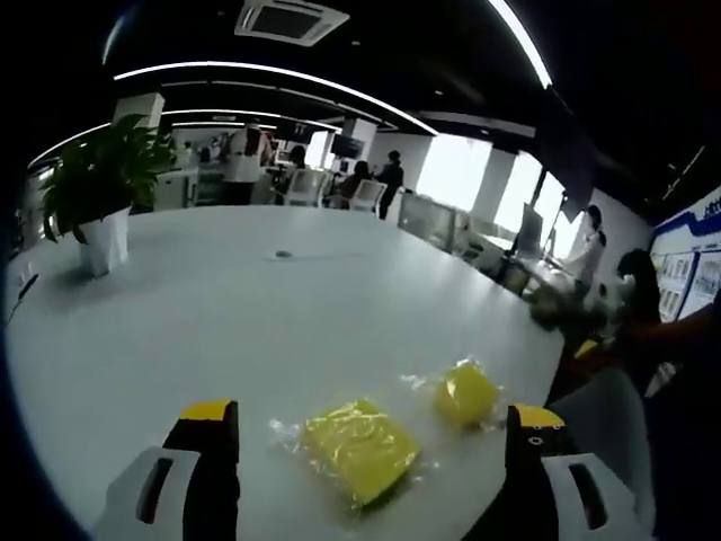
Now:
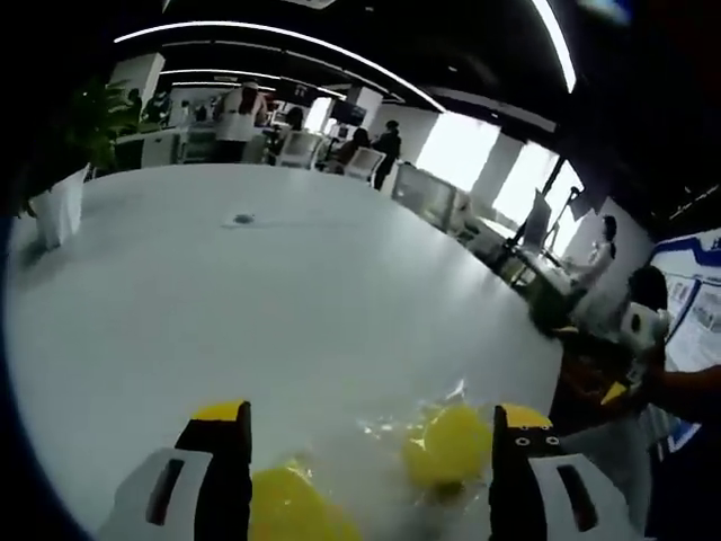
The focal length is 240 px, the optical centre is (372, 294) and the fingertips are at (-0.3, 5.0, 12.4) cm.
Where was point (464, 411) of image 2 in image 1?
[474, 373]
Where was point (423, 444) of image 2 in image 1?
[442, 394]
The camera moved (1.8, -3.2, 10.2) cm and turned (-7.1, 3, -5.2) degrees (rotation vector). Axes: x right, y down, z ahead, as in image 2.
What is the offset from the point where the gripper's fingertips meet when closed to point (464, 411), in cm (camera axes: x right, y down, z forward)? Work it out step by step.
Same point in image 1: (474, 373)
Lens distortion: too large to triangulate
Depth ≈ 19.0 cm
Right of the camera ≈ 8.5 cm
Down from the camera ≈ 10.8 cm
From the fingertips = (right, down, depth) - fingertips = (8.5, 10.8, 19.0) - (-0.3, 5.0, 12.4) = (8.8, 5.8, 6.6) cm
Between the fingers? no
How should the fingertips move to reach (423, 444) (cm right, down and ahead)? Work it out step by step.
Same point in image 1: (442, 394)
Lens distortion: too large to triangulate
Depth ≈ 16.3 cm
Right of the camera ≈ 4.1 cm
Down from the camera ≈ 12.1 cm
From the fingertips = (right, down, depth) - fingertips = (4.1, 12.1, 16.3) - (-0.3, 5.0, 12.4) = (4.4, 7.1, 3.9) cm
Between the fingers? no
